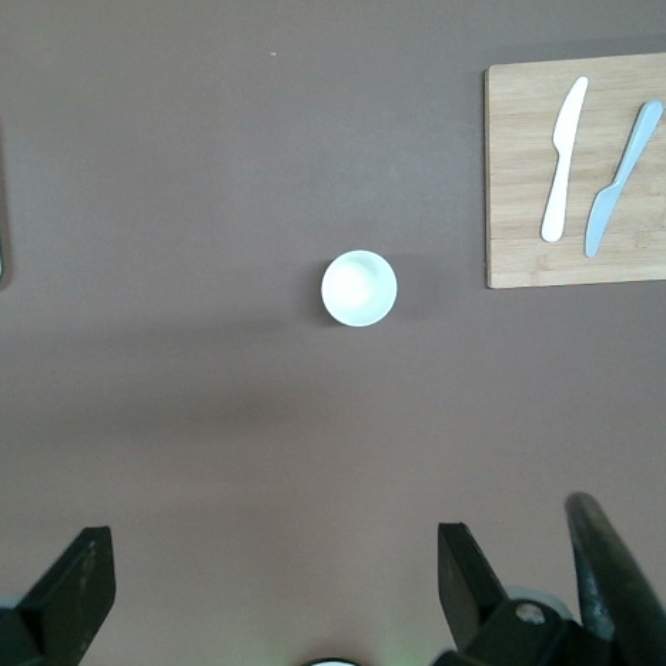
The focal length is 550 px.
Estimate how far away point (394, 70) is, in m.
0.60
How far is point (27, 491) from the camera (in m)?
0.69
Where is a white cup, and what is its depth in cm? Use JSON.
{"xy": [360, 280], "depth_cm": 59.7}
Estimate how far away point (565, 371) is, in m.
0.65
